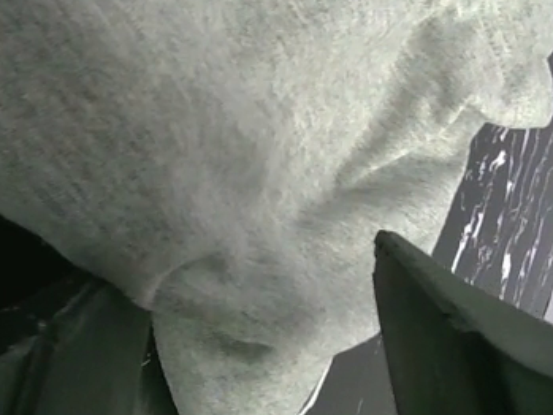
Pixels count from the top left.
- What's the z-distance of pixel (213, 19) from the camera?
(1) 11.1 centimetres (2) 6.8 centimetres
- 1
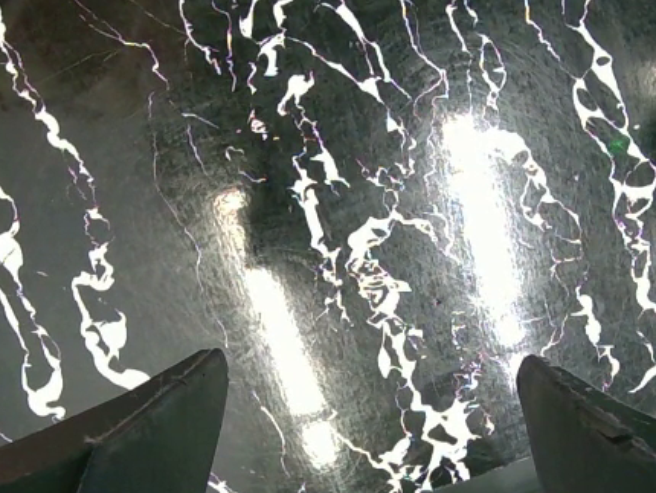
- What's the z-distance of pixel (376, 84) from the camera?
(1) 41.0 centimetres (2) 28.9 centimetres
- 2
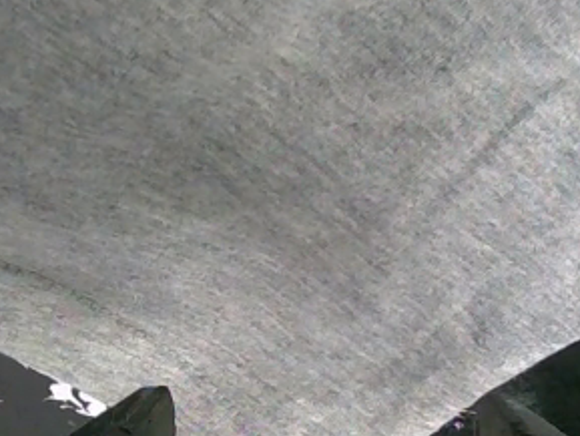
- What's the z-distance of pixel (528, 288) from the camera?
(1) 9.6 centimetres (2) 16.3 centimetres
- 2
